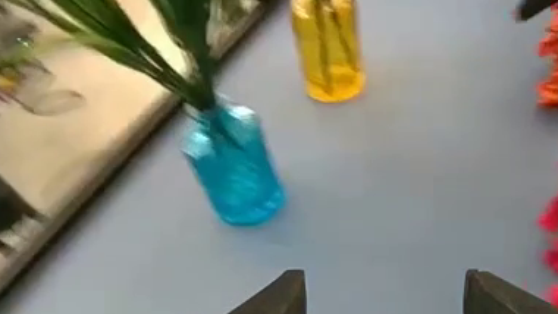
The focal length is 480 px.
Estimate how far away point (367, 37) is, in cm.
56.3
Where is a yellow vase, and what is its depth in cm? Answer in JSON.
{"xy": [325, 2], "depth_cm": 42.9}
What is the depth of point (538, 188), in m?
0.386
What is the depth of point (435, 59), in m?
0.517
